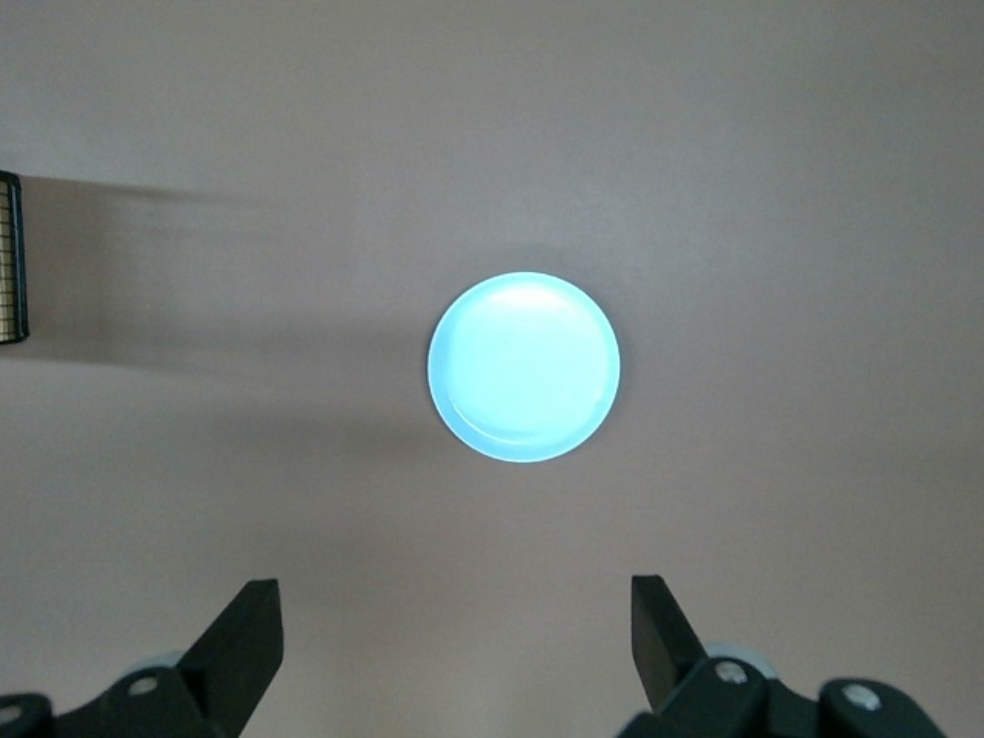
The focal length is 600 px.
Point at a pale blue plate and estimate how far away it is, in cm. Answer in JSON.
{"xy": [523, 368], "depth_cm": 59.1}
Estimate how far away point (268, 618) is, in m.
0.142
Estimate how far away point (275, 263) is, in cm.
57.6
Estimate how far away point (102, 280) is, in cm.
57.5
